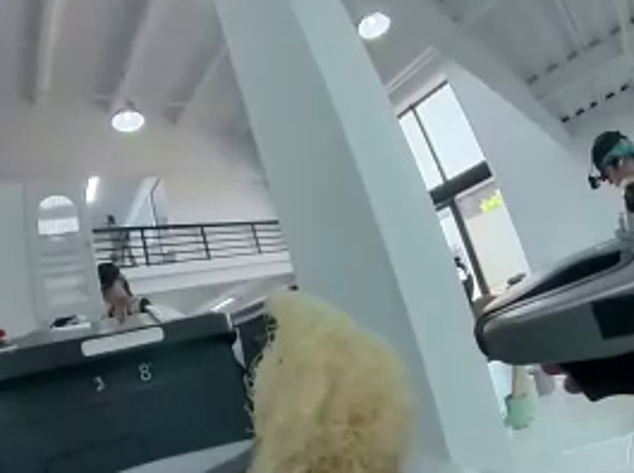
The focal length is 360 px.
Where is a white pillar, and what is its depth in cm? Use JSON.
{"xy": [355, 209], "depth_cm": 59.0}
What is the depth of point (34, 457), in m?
0.430
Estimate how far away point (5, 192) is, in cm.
135.6
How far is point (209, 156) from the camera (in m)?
6.017
